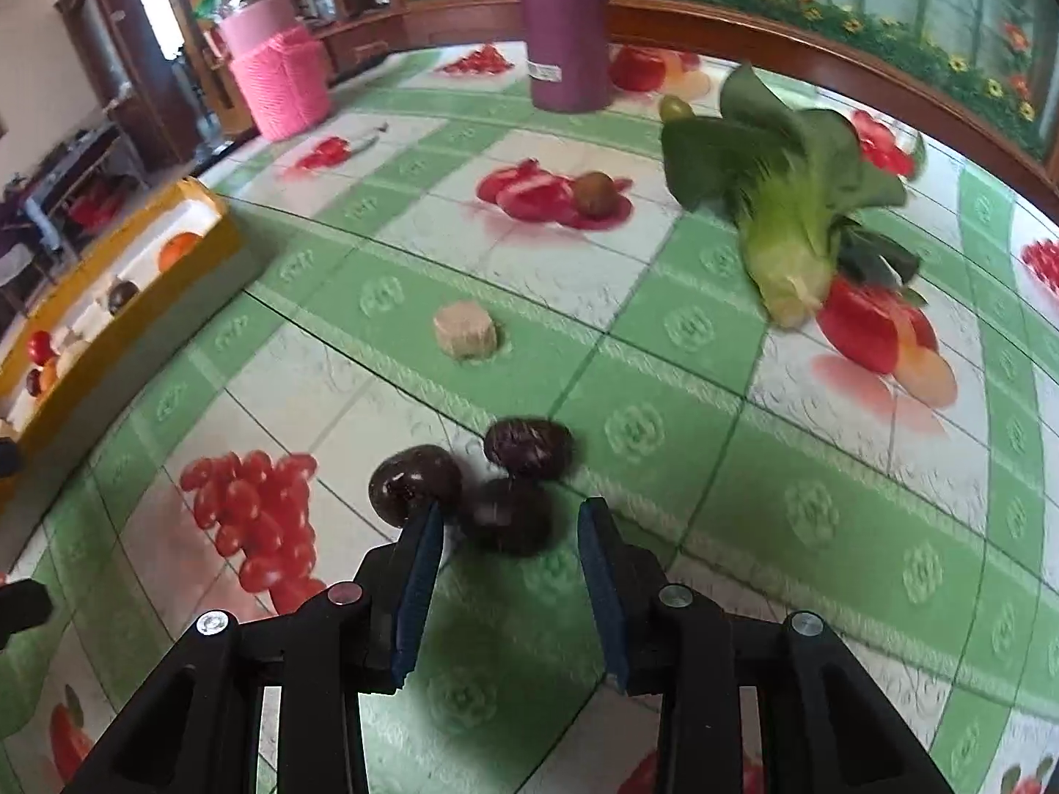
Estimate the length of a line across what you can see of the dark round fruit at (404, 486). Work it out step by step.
True span ≈ 2.8 cm
Edge pixels: (369, 495), (461, 474)
Apparent span = √((461 - 369)² + (495 - 474)²) = 94 px
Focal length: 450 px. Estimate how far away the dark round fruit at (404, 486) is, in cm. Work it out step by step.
Distance = focal length × true span / apparent span = 450 × 2.8 / 94 = 13.4 cm
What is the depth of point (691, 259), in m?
0.19
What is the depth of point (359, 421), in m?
0.16
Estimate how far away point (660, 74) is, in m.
0.28
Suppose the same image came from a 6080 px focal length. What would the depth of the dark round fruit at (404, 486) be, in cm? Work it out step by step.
Distance = focal length × true span / apparent span = 6080 × 2.8 / 94 = 181.1 cm
